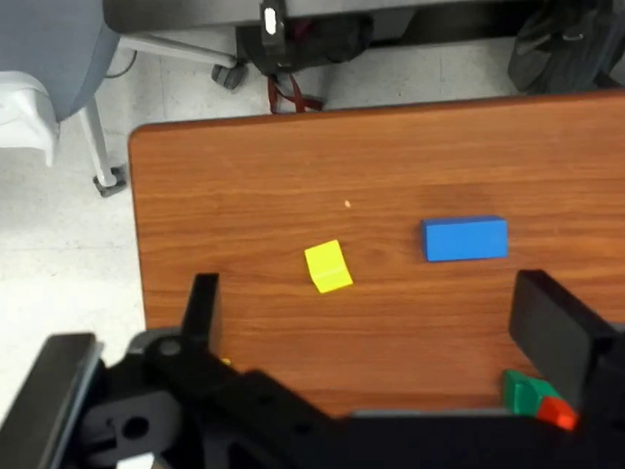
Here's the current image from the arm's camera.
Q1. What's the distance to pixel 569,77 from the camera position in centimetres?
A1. about 92.1 centimetres

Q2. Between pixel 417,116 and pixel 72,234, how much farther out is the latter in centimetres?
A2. about 85.2 centimetres

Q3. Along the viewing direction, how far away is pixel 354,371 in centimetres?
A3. about 49.1 centimetres

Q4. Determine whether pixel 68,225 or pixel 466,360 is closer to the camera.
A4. pixel 466,360

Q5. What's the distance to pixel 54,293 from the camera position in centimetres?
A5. about 133.4 centimetres

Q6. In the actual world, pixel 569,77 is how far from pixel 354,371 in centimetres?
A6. about 69.3 centimetres

